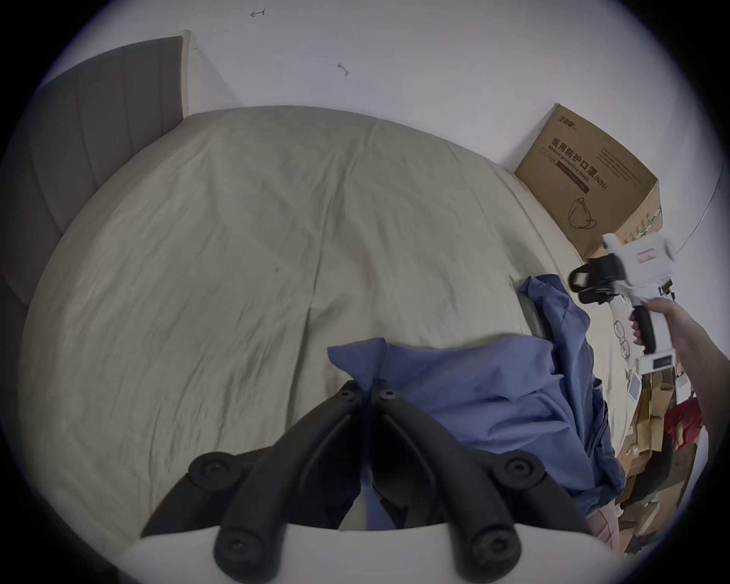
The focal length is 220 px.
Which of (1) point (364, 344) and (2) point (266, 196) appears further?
(2) point (266, 196)

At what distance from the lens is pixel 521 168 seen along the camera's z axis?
0.795 meters

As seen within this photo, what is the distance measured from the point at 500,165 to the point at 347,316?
1141 millimetres

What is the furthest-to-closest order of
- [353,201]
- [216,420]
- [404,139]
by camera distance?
[404,139], [353,201], [216,420]

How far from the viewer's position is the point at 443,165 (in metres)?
0.464

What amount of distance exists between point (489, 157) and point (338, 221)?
3.253 ft

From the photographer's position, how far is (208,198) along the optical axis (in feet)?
0.706

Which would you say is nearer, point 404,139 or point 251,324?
point 251,324

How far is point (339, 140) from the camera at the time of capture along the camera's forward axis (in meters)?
0.396

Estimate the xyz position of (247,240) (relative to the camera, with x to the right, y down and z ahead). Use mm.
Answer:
(-120, -54, 196)

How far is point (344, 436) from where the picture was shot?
7.0 centimetres

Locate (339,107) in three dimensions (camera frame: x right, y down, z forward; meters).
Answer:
(-0.094, -0.673, 0.593)

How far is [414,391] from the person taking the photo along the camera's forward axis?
14.9 centimetres

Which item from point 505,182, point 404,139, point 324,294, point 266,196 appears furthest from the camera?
point 505,182

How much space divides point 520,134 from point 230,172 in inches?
45.50

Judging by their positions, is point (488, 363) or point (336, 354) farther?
point (488, 363)

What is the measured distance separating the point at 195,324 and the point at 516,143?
1.265 meters

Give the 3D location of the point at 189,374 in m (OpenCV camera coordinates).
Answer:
(-0.133, 0.062, 0.120)

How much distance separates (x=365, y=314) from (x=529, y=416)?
218mm

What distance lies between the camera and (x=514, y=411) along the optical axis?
16.3cm

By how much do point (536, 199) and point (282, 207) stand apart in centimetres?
102.7

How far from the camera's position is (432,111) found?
0.615m

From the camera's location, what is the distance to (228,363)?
13.5 cm
